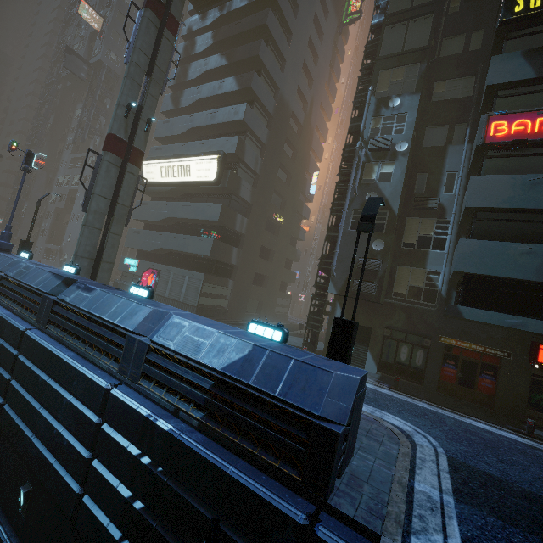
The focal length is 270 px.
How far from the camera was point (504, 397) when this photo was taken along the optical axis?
12.9m

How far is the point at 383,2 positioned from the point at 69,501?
31576 mm

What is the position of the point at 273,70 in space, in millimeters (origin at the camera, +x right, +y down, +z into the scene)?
(200, -18938, 25625)

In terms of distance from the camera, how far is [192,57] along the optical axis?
28.7 m

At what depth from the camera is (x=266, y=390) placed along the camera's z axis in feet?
18.8

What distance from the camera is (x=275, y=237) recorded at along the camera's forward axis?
3059 cm

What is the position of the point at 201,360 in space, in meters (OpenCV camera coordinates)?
(-1.73, 2.20, 6.73)

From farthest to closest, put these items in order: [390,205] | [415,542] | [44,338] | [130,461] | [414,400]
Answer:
[390,205] → [414,400] → [44,338] → [130,461] → [415,542]

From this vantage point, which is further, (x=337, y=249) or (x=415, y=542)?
(x=337, y=249)

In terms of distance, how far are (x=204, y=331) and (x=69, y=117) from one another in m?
59.9

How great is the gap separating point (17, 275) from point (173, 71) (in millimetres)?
27315

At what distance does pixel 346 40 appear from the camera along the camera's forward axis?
38.9 metres

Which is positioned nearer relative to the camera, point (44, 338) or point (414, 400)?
point (44, 338)

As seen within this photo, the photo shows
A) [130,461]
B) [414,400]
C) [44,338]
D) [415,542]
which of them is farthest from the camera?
[414,400]

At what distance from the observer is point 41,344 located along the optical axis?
9625mm

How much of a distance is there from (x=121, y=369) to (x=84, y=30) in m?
58.4

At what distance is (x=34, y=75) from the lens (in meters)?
60.7

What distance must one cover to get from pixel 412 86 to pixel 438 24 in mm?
5509

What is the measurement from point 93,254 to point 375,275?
632 inches

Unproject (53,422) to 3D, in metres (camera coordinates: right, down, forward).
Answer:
(-6.80, 4.71, 8.45)

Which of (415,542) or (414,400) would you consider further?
(414,400)

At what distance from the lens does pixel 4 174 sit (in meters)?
58.8

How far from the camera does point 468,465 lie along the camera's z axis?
7.22m
